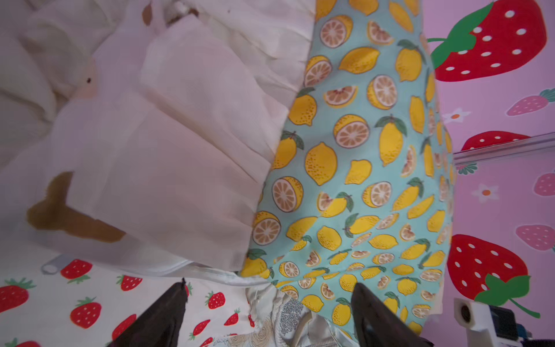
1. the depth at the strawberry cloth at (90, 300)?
13.5 centimeters
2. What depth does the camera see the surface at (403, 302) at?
22.3 centimeters
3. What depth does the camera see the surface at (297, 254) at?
13.8 centimeters
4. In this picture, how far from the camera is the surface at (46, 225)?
9.3 centimeters
